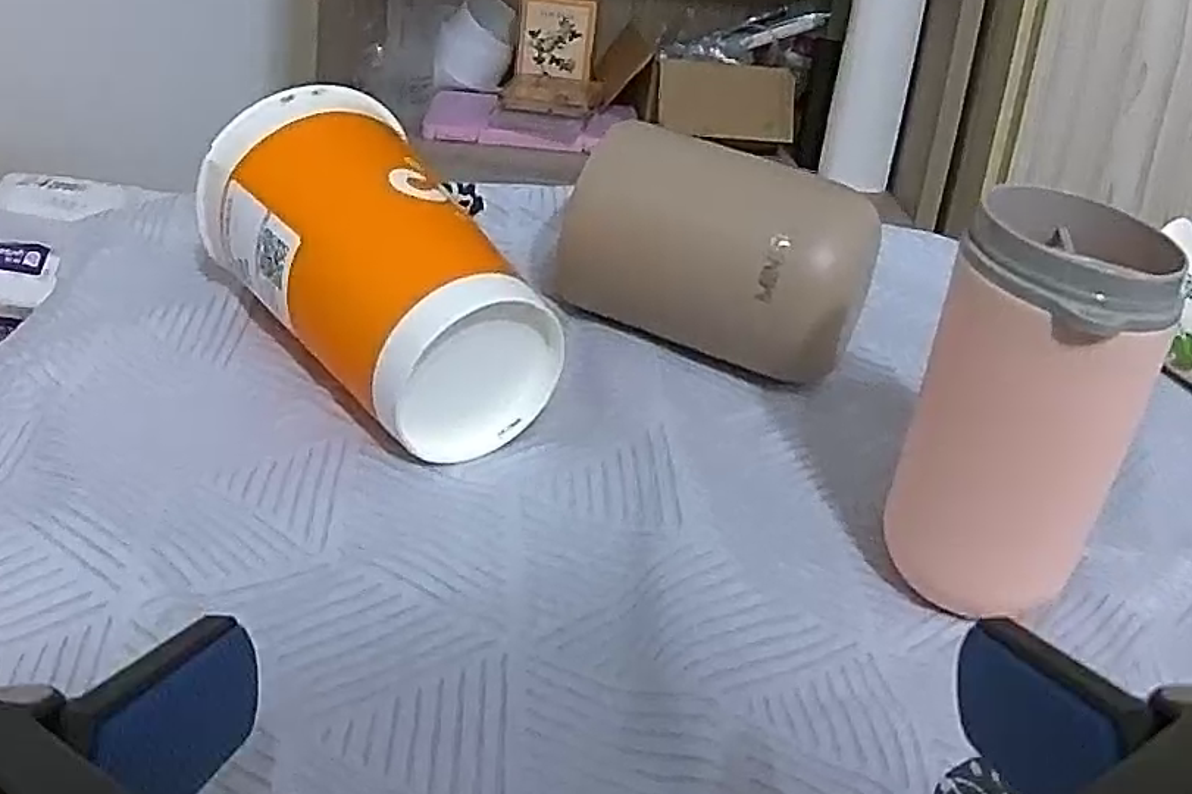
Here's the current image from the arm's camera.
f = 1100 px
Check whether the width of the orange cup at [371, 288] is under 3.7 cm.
No.

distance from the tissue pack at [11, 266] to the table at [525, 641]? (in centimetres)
Looks like 80.1 cm.

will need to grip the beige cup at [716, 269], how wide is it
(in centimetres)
Maybe 7.5 cm.

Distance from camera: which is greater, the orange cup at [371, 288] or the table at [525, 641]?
The farther one is the orange cup.

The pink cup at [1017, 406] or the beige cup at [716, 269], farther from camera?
The beige cup is further.

